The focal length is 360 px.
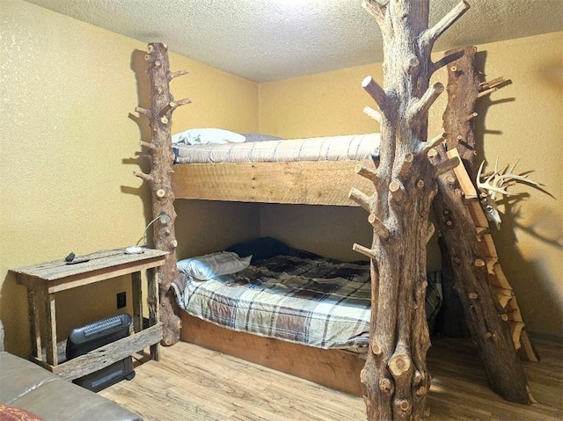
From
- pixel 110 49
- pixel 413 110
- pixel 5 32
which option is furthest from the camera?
pixel 110 49

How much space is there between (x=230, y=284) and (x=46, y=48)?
199cm

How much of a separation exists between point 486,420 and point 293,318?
1130 mm

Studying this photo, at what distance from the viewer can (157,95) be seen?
270 cm

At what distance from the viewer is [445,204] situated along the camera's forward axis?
6.75ft

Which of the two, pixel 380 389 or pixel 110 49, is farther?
pixel 110 49

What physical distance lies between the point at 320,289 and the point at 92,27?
8.11 feet

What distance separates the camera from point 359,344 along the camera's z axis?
197 centimetres

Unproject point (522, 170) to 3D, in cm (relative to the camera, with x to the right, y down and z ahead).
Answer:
(190, -31, 282)

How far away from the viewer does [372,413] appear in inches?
67.8

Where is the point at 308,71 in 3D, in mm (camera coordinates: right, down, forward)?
(274, -1421, 3678)

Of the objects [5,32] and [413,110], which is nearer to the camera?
[413,110]

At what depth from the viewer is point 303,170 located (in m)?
2.16

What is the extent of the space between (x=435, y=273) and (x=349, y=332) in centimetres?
131

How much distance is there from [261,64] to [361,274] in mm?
2158

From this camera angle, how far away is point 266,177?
2320 mm

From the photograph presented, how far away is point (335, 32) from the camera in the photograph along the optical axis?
268cm

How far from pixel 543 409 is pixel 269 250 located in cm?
246

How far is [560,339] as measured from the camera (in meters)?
2.76

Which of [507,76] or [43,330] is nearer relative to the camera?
[43,330]

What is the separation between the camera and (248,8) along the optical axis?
2.27 meters

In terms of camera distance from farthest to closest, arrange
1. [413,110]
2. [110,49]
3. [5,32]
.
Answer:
[110,49] → [5,32] → [413,110]

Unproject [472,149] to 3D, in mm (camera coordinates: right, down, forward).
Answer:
(1507, -478, 2834)
